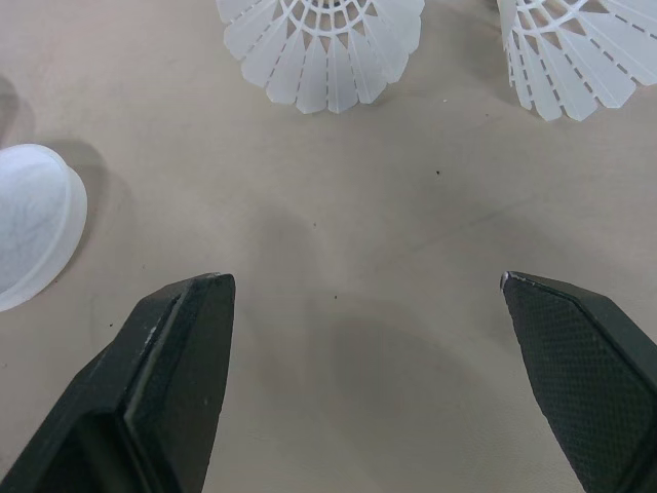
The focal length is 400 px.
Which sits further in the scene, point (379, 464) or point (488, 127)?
point (488, 127)

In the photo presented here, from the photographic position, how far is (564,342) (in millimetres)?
74

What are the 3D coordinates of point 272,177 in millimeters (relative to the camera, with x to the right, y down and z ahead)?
(-20, -26, 141)

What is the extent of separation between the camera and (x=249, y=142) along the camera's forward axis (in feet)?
0.484

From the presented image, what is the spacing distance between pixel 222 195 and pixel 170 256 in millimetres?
27

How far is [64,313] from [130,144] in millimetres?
69

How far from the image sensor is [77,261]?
14.1cm

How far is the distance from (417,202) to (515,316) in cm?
4.5

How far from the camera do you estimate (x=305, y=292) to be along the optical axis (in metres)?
0.122

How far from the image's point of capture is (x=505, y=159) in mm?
127

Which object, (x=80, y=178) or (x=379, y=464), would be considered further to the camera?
(x=80, y=178)

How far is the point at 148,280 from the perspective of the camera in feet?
0.436

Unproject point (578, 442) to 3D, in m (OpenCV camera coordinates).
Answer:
(0.044, 0.034, 0.070)

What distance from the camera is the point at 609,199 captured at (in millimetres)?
117

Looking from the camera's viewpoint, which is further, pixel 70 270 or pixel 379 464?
pixel 70 270

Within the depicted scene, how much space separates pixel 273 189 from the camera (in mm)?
139

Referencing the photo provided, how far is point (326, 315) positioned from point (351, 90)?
0.082m

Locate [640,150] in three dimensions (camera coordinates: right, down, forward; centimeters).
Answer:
(9.3, -3.0, 11.9)

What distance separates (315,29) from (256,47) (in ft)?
0.079

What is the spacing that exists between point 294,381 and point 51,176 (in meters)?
0.115

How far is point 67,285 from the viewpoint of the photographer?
138 millimetres
